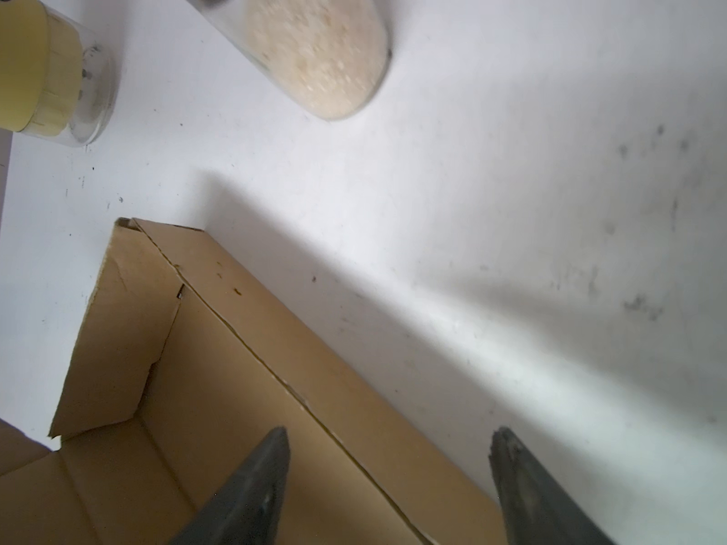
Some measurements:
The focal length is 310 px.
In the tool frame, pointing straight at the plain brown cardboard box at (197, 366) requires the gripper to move down.
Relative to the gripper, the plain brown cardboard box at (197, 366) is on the left.
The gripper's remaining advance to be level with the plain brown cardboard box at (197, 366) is 108 millimetres.
